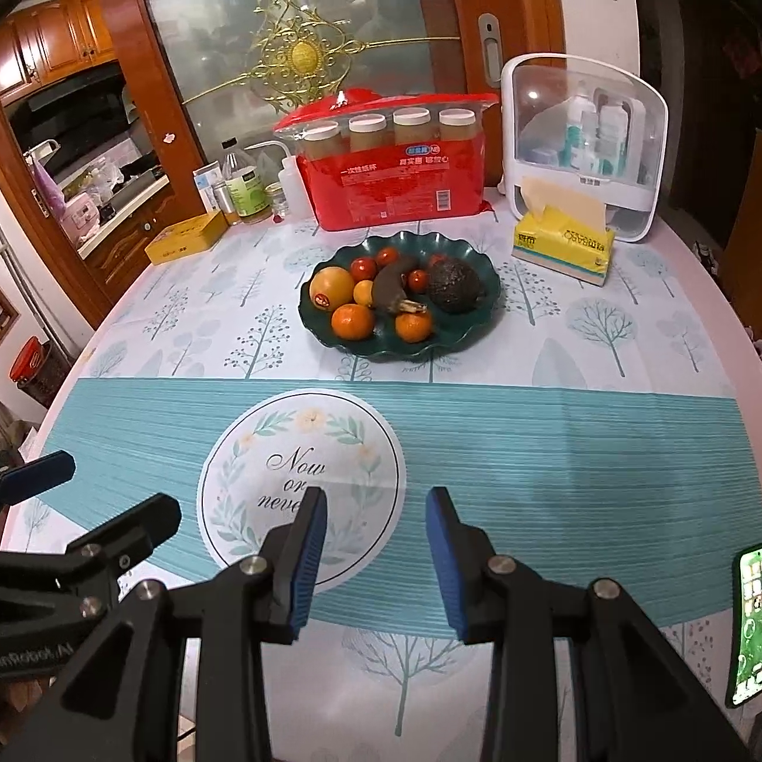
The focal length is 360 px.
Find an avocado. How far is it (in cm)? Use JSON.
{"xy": [456, 289], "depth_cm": 35.0}
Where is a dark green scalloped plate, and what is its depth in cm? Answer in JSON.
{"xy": [450, 329], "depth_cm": 37.5}
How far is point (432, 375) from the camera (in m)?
0.351
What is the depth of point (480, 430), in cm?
30.7
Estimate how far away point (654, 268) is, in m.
0.396
